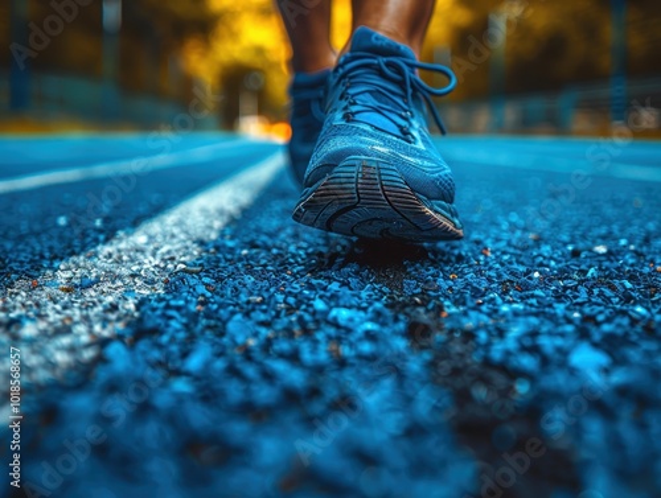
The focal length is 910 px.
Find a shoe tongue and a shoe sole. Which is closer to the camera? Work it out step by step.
Shoe tongue: pixel (378, 44), depth ≈ 71.6 cm
Shoe sole: pixel (374, 205), depth ≈ 59.2 cm
Compare the depths: 59.2 < 71.6
Closer: shoe sole
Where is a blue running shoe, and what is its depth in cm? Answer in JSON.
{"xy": [380, 151], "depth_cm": 60.6}
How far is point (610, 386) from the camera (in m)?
0.445
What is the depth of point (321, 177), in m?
0.607
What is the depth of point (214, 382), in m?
0.449
